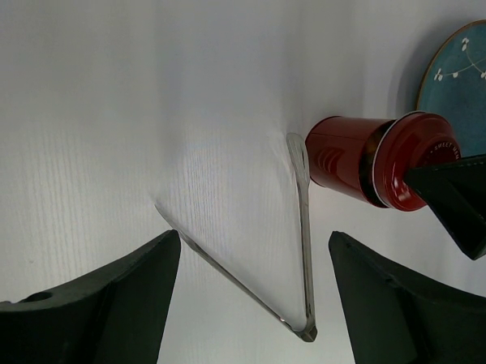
From where the picture was taken, the lid is about 250 mm away.
The lateral shift required before the jaws line up with the blue-grey round plate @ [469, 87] is 284 mm right.
The lateral offset of the lid from the gripper fingertips is 127 mm right.
In the gripper's forward direction, the gap from the tips to the blue-grey round plate measures 311 mm.
